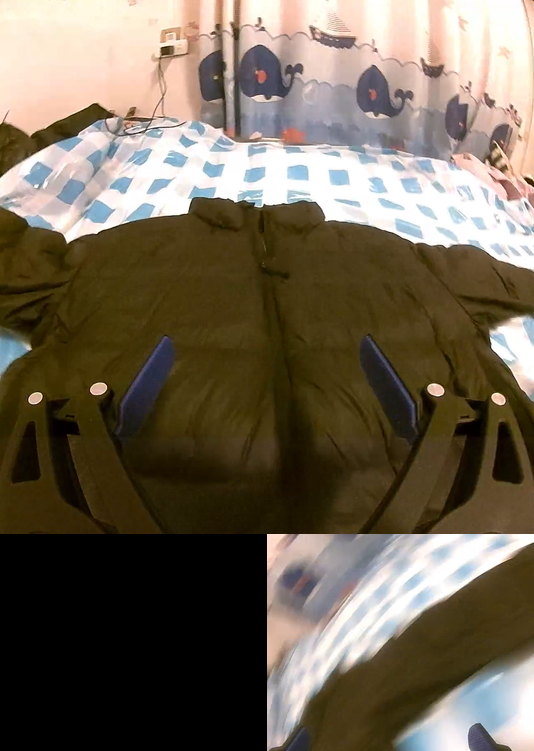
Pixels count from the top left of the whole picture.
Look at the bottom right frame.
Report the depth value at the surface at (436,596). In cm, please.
38.4 cm

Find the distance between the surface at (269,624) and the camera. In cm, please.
110.7 cm

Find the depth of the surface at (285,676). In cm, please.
84.4 cm

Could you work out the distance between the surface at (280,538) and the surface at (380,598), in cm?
67.3 cm

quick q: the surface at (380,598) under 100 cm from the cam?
yep

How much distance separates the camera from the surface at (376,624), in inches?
21.4 in

